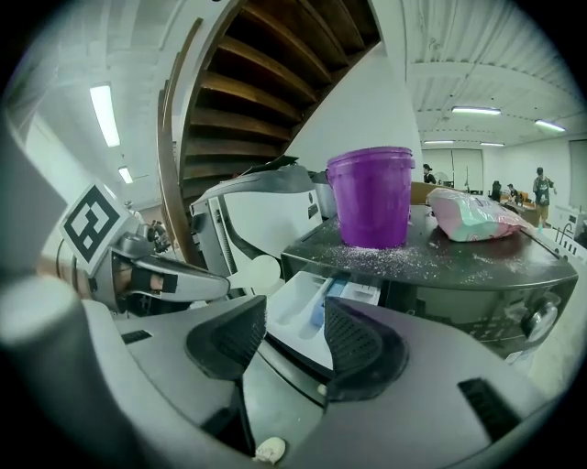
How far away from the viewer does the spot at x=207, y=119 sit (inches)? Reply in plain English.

The depth of the spot at x=207, y=119 is 31.4 in.

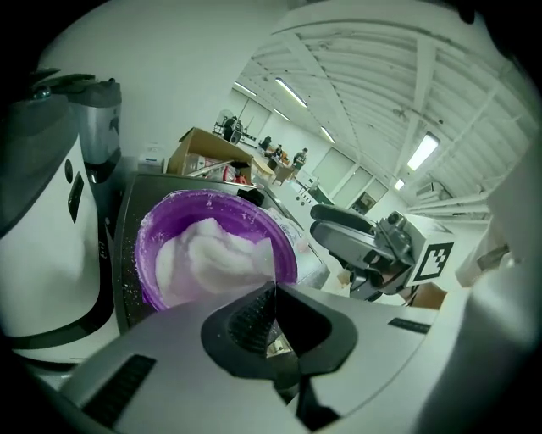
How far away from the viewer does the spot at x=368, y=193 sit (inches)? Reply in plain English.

The depth of the spot at x=368, y=193 is 173.9 in.

